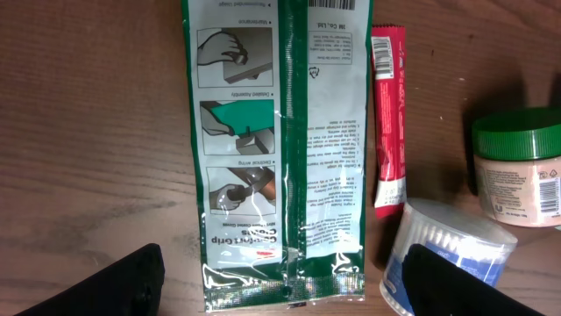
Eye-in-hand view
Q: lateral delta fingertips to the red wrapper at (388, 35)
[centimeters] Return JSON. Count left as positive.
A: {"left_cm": -8.3}
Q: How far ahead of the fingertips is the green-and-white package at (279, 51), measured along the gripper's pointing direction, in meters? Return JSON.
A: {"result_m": 0.135}
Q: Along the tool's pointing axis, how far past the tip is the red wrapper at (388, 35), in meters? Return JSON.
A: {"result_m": 0.170}
